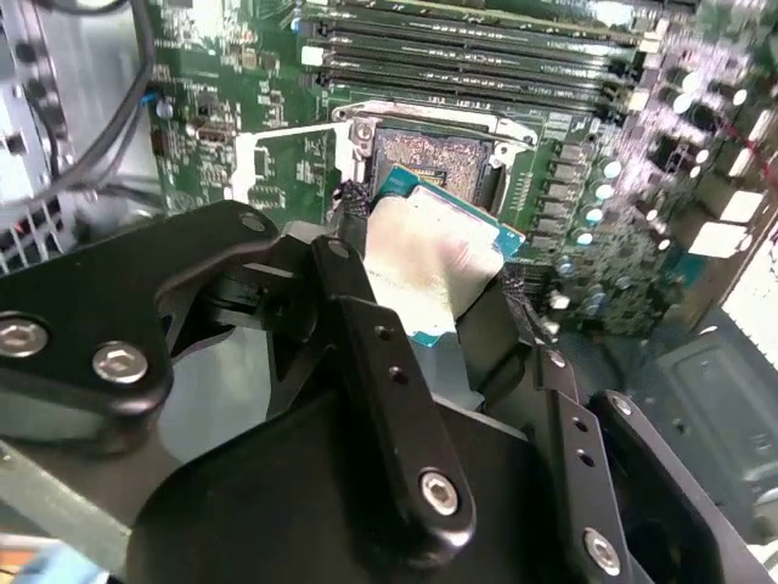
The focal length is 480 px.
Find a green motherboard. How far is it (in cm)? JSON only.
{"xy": [568, 116], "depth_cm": 23.4}
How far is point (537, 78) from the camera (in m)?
0.224
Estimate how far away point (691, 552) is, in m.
0.082
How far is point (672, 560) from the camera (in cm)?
8.4
